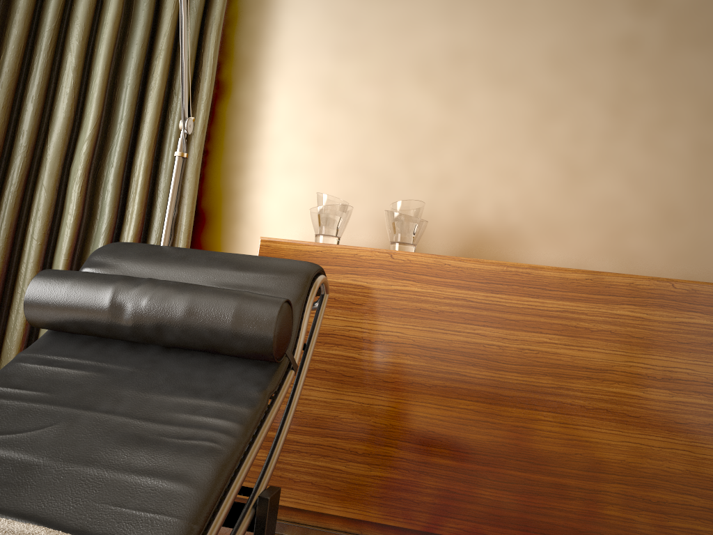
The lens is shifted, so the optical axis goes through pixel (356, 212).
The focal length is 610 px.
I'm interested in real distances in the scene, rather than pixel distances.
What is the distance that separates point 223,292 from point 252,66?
1.60 meters

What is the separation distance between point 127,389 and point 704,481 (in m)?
1.55

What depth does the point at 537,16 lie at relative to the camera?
2.48m

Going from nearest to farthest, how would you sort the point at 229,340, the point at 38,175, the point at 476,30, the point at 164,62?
1. the point at 229,340
2. the point at 38,175
3. the point at 164,62
4. the point at 476,30

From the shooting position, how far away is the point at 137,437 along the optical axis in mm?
1063

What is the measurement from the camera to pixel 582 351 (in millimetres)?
1813

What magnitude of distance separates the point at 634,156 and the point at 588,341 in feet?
2.82

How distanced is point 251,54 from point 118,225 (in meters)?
0.93

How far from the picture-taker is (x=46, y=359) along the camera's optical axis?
4.16ft

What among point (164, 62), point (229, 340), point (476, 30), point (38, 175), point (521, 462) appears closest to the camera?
point (229, 340)

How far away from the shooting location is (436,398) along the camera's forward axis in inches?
73.1

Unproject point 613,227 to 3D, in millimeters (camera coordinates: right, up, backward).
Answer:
(954, -57, -2285)

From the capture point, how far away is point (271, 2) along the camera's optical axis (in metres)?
2.69

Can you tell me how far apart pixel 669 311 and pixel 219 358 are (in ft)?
4.27

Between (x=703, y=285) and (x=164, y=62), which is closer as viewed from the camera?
(x=703, y=285)

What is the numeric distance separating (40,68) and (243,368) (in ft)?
4.72

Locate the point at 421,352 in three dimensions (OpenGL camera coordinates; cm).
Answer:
(20, -43, -189)

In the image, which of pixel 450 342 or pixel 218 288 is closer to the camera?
pixel 218 288

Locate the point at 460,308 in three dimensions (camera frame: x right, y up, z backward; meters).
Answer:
(0.32, -0.30, -1.89)

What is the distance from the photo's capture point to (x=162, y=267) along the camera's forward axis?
1.45 meters

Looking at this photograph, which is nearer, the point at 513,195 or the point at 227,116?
the point at 513,195

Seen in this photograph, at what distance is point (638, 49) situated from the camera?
7.83 ft

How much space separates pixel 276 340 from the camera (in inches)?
47.6
